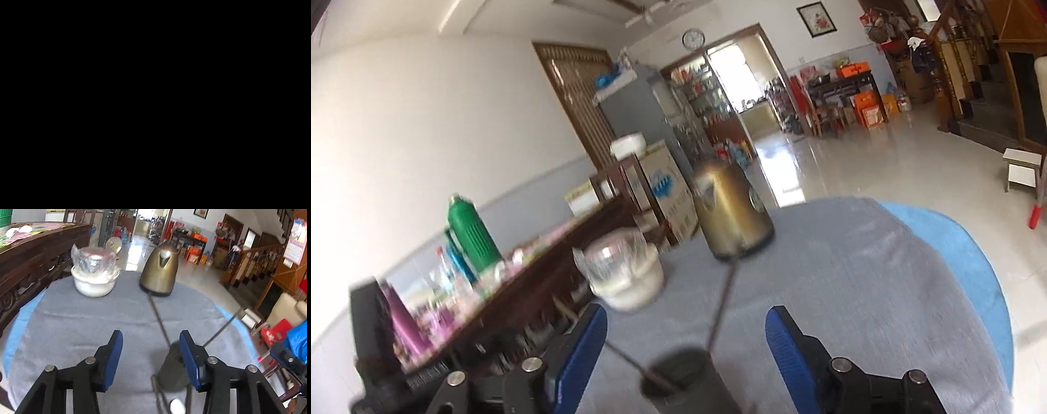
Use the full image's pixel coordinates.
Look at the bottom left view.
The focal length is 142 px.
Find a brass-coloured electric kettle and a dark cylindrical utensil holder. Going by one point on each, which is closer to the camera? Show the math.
Brass-coloured electric kettle: pixel (161, 271), depth ≈ 55.2 cm
Dark cylindrical utensil holder: pixel (173, 366), depth ≈ 23.2 cm
Compare the depths: 23.2 < 55.2
Closer: dark cylindrical utensil holder
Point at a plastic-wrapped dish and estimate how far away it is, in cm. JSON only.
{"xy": [94, 274], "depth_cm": 42.5}
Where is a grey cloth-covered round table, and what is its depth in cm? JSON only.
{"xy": [76, 323], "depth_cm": 36.0}
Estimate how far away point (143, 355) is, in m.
0.34
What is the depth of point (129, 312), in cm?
46.7
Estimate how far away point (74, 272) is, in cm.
43.3
